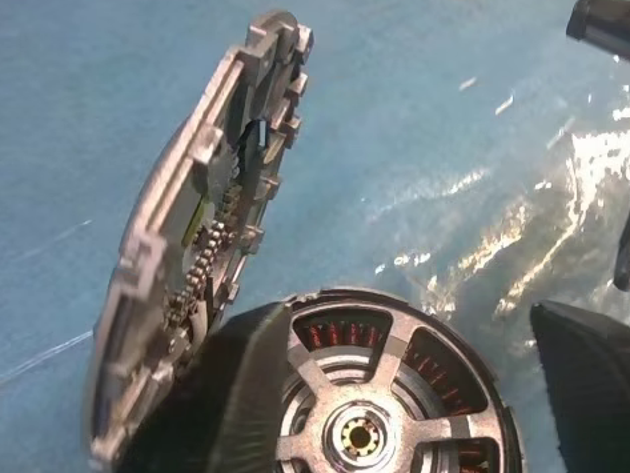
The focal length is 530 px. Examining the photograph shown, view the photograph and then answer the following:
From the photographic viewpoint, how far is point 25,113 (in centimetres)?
23.1

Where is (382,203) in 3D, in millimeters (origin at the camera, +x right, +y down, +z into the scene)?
(32, -15, 240)

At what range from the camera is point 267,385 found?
3.19 inches

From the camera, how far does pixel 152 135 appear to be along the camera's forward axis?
9.35 inches

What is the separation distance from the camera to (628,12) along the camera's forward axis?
0.151 meters

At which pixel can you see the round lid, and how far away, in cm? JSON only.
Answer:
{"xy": [199, 221], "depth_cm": 9.1}

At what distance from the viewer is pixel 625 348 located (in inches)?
2.90

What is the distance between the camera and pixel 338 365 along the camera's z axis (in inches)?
5.83

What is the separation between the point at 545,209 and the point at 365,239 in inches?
4.09

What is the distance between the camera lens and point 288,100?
0.400 ft

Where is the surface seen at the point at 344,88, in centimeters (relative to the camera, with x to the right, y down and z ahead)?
(1.7, -7.9, 28.6)

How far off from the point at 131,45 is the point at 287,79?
18.7cm

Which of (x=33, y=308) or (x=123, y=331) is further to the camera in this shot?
(x=33, y=308)

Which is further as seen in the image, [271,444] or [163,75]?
[163,75]

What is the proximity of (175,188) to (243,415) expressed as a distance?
0.106 ft

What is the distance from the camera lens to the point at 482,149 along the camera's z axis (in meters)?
0.279

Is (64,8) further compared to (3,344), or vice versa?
(64,8)

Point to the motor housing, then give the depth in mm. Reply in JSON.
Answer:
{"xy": [386, 447], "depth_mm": 133}

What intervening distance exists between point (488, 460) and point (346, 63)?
232 millimetres
